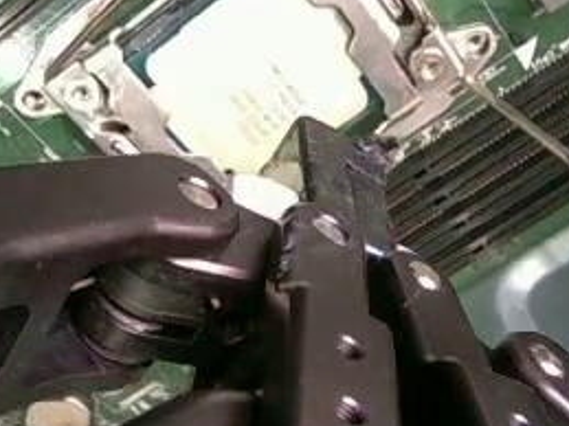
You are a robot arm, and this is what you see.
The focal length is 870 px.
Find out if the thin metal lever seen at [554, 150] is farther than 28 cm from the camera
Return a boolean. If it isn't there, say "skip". false
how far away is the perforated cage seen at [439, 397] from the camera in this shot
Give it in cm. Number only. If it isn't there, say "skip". skip
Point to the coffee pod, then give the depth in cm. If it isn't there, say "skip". skip
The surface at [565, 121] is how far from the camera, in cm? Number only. 22.4
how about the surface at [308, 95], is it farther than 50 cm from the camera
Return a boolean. false
